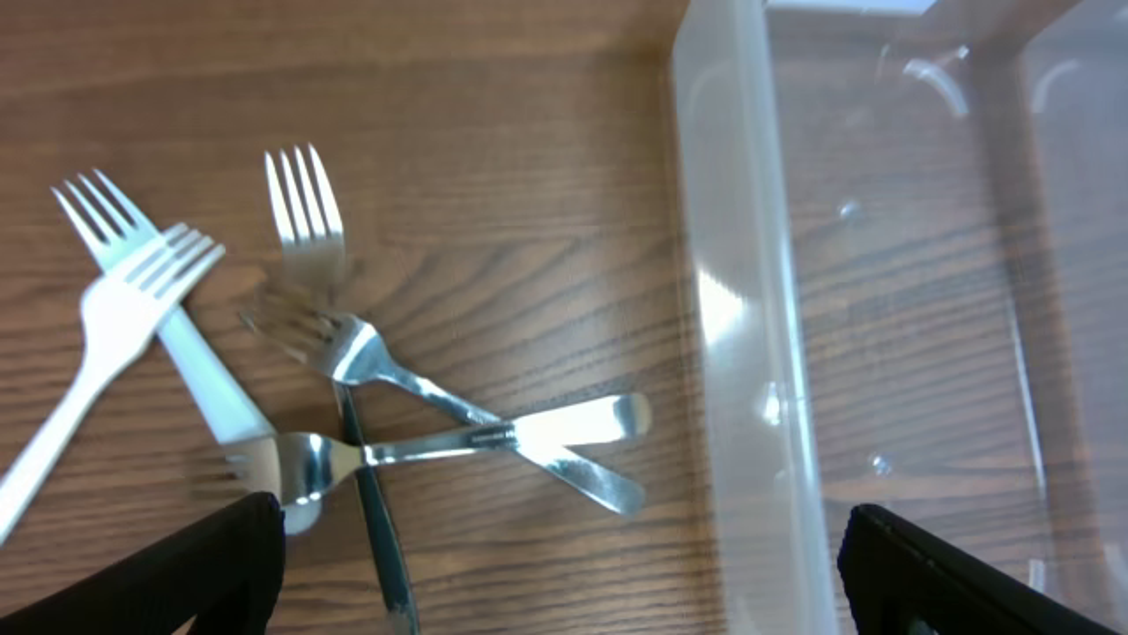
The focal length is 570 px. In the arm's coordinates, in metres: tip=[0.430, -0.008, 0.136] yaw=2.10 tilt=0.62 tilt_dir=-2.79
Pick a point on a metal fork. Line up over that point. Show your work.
Metal fork: at (326, 337)
Going straight down, the gripper lands at: (517, 454)
Error right in the image ≈ -0.076 m
Error up in the image ≈ 0.046 m
Image right, in the arm's axes = (cos(yaw), sin(yaw)) = (cos(2.10), sin(2.10)) = (-0.505, 0.863)
Image up, in the arm's axes = (-sin(yaw), cos(yaw)) = (-0.863, -0.505)
Move = error right × image right + error up × image up = -0.076 × (-0.505, 0.863) + 0.046 × (-0.863, -0.505) = (-0.001, -0.089) m
New position = tip + move = (0.430, -0.008) + (-0.001, -0.089) = (0.429, -0.097) m
Length of the move = √((-0.001)² + (-0.089)²) = 0.089 m
Lined up already (within 0.02 m)? 0.089 ≥ 0.02, so no
